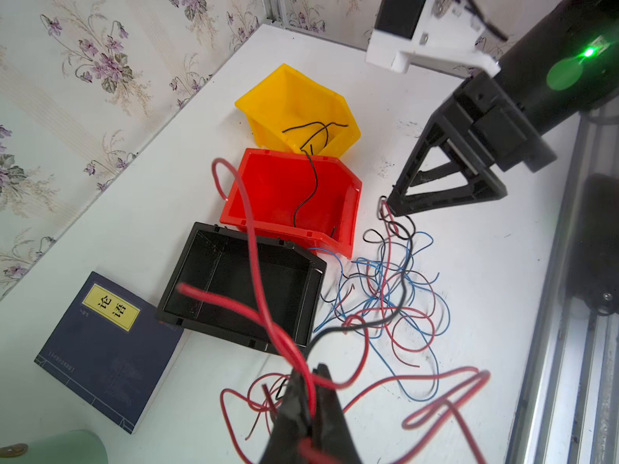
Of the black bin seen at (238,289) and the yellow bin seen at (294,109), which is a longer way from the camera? The yellow bin
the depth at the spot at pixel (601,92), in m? ~0.142m
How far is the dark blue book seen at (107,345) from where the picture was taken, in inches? ~14.2in
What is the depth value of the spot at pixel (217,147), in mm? ~500mm
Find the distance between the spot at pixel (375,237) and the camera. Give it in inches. ~15.7in
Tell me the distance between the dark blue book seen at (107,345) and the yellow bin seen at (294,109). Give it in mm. ~467mm
